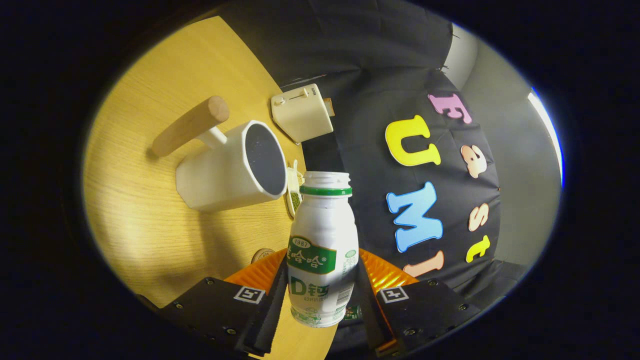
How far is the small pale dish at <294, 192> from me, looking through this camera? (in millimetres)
417 mm
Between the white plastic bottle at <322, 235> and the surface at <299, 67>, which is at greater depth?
The surface at <299, 67>
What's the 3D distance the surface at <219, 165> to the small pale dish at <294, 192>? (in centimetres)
31.0 cm
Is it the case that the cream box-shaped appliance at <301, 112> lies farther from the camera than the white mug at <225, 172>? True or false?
True
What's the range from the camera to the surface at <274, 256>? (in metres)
0.125 m
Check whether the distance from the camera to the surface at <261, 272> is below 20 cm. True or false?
True
